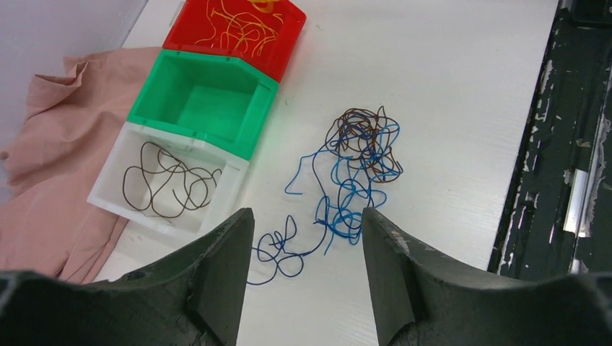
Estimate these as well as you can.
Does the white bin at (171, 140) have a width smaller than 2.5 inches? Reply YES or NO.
NO.
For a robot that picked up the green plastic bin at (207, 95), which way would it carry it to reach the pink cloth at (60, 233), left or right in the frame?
Left.
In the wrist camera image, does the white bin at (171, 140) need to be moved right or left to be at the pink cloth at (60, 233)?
Left.
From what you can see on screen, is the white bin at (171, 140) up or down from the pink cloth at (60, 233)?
Up.
